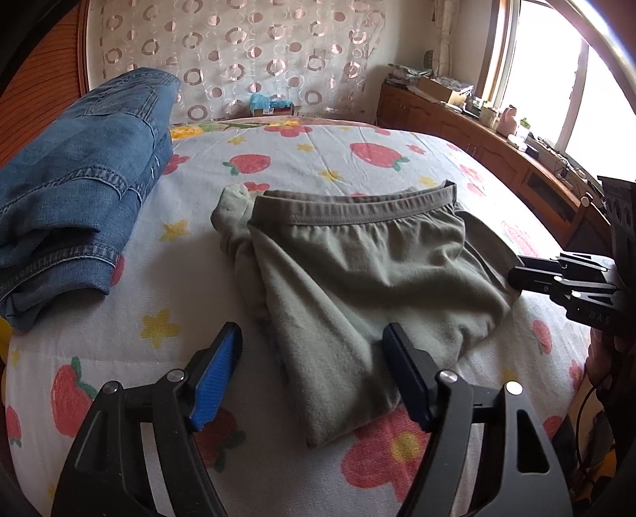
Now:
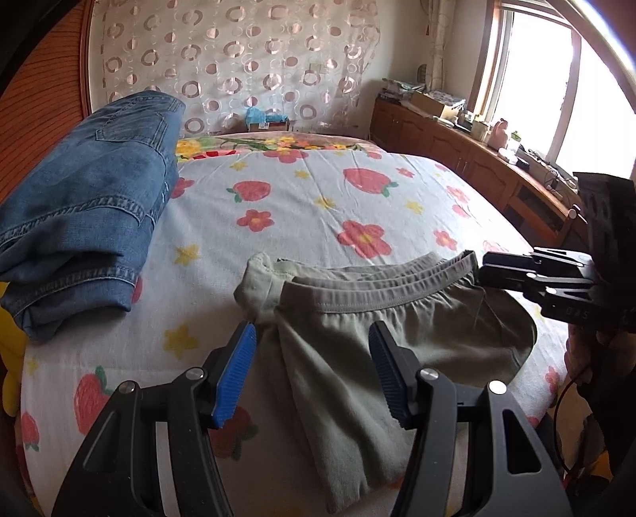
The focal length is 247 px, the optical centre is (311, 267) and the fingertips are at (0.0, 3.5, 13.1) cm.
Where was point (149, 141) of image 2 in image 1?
[137, 112]
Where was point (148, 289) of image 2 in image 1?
[129, 269]
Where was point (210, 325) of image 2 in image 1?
[193, 309]
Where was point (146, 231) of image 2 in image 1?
[130, 207]
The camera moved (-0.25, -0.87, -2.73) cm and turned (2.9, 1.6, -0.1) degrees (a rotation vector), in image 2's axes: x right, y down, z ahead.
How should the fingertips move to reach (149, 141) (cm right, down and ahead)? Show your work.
In image 1: (137, 112)
Lens distortion: too large to triangulate
Depth by eye ≈ 16.0 cm
Right of the camera ≈ -14.2 cm
Down from the camera ≈ -11.1 cm
From the fingertips = (right, down, depth) - fingertips = (-14.2, -11.1, 16.0) - (0.0, 3.5, 13.1) = (-14.2, -14.6, 2.9) cm
Is that point where the fingertips would close? no
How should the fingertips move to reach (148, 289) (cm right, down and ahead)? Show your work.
In image 1: (129, 269)
Lens distortion: too large to triangulate
Depth by eye ≈ 15.7 cm
Right of the camera ≈ -12.4 cm
Down from the camera ≈ 1.6 cm
From the fingertips = (right, down, depth) - fingertips = (-12.4, 1.6, 15.7) - (0.0, 3.5, 13.1) = (-12.4, -1.9, 2.6) cm
Is that point where the fingertips would close? no
